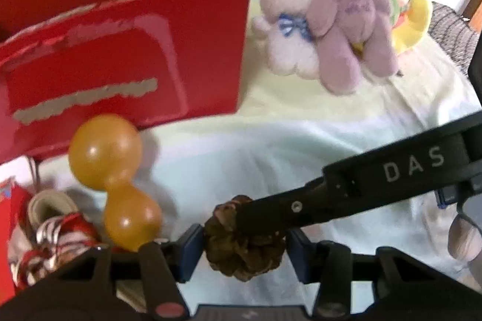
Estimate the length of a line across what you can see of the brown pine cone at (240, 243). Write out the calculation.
Actual size ~ 4.3 cm
Edge pixels: (213, 213), (267, 272)
Apparent size = sqrt((267 - 213)**2 + (272 - 213)**2) = 80 px
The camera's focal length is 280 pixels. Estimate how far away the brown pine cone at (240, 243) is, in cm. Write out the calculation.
Depth = focal length * actual size / apparent size = 280 * 4.3 / 80 = 15.1 cm
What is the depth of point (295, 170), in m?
0.23
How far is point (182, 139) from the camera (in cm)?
22.8
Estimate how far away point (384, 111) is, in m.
0.27
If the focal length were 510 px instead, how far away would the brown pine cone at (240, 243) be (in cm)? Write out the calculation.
Depth = focal length * actual size / apparent size = 510 * 4.3 / 80 = 27.4 cm
